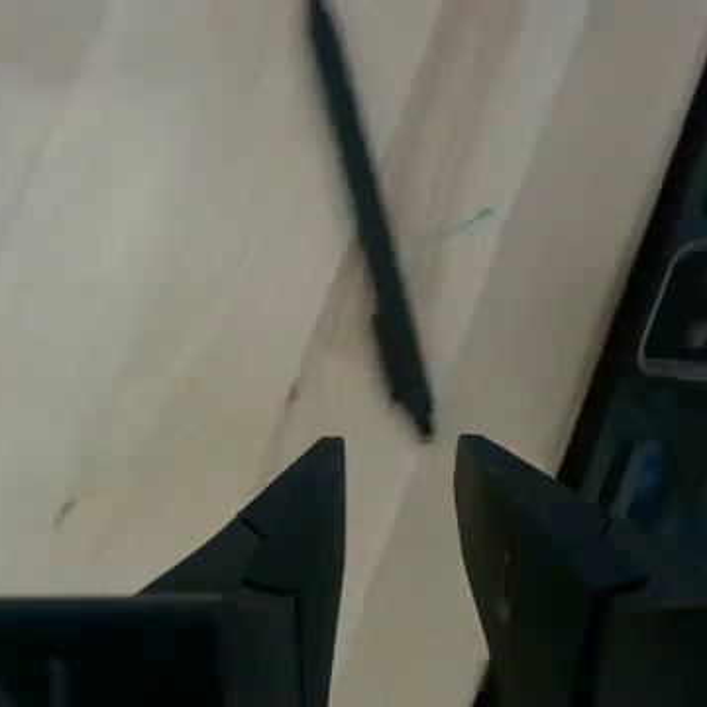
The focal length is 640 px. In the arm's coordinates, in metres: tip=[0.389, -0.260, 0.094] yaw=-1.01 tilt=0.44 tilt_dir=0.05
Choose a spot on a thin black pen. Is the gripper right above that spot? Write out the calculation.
Thin black pen: pixel (366, 217)
Where the gripper would land: (304, 431)
Error right in the image: about 0.019 m
Error up in the image: about 0.067 m
Image right, in the arm's axes = (cos(yaw), sin(yaw)) = (cos(-1.01), sin(-1.01)) = (0.532, -0.847)
Image up, in the arm's axes = (-sin(yaw), cos(yaw)) = (0.847, 0.532)
Move = error right * image right + error up * image up = 0.019 * (0.532, -0.847) + 0.067 * (0.847, 0.532) = (0.067, 0.020) m
Target = tip + move = (0.389, -0.260) + (0.067, 0.020) = (0.456, -0.240) m
Length of the move = sqrt(0.067^2 + 0.020^2) = 0.070 m
Lined up (within 0.02 m)? 0.070 >= 0.02, so no
